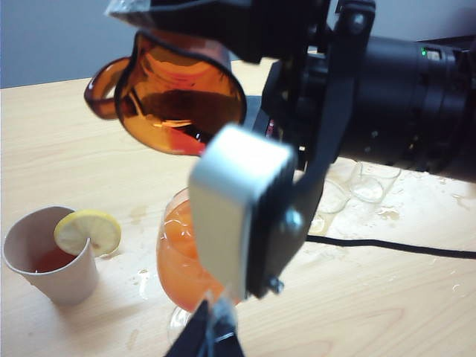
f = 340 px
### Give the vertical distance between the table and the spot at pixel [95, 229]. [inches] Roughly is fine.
Its height is 4 inches.

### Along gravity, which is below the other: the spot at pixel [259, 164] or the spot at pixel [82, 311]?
The spot at pixel [82, 311] is lower.

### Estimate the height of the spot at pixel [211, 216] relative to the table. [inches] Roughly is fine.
Its height is 12 inches.

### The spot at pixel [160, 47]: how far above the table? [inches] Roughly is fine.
Its height is 12 inches.

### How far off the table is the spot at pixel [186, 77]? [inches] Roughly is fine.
It's 12 inches up.

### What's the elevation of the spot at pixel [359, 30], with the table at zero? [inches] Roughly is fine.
It's 13 inches up.

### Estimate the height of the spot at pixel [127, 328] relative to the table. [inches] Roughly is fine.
It's 0 inches up.

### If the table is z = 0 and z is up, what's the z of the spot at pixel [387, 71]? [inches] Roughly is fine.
Its height is 12 inches.

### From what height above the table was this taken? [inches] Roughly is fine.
It's 15 inches up.

